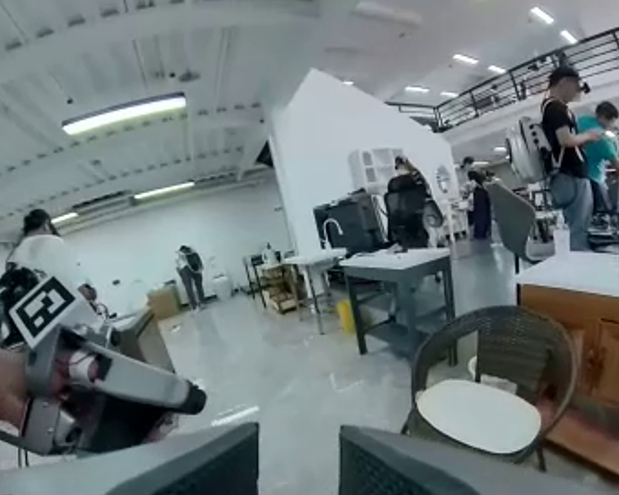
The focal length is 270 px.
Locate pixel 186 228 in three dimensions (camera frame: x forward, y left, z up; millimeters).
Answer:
(5159, 2400, 423)

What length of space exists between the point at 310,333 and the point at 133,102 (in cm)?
294.7

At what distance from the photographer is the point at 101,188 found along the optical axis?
4.52m

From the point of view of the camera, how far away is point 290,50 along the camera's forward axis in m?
2.48

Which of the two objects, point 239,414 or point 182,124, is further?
point 182,124

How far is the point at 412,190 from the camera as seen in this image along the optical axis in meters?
2.92

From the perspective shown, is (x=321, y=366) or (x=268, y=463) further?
(x=321, y=366)

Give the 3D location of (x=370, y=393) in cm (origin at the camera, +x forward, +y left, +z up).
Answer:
(157.3, -40.0, -92.7)

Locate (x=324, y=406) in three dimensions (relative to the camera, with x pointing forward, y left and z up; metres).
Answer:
(1.538, -0.103, -0.996)

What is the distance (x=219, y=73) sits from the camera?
9.009ft

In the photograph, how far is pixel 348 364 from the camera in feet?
6.61

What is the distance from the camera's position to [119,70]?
205.4 centimetres

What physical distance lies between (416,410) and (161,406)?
91.6 centimetres

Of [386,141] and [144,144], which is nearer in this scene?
[144,144]

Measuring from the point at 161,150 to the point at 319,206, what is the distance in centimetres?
284.1

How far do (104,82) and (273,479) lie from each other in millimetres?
3443

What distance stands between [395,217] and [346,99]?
9.324 feet

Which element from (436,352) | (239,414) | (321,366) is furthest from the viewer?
(321,366)

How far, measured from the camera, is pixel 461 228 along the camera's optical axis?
17.289 ft

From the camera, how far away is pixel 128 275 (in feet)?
15.18

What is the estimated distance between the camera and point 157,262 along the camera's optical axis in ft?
15.95

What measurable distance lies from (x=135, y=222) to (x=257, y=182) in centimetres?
260.9

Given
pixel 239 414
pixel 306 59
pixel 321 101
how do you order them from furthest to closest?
1. pixel 321 101
2. pixel 306 59
3. pixel 239 414
